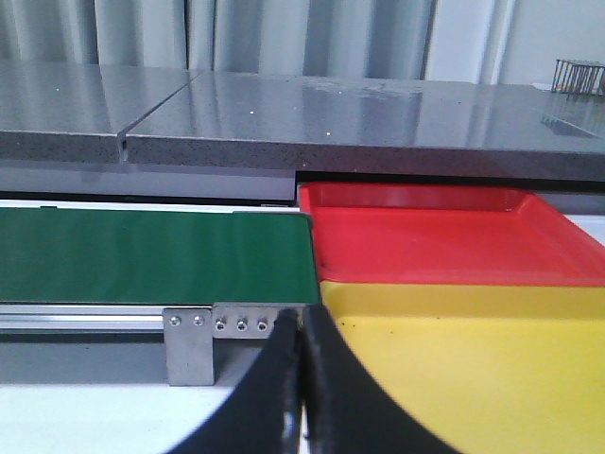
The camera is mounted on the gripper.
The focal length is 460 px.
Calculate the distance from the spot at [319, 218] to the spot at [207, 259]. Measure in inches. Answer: 10.3in
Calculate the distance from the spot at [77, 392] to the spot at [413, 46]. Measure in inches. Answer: 42.7in
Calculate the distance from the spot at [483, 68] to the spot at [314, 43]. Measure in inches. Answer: 16.7in
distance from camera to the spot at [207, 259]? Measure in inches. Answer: 14.8in
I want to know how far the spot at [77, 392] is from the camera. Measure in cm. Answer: 33.7cm
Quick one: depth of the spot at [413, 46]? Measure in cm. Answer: 116.2cm
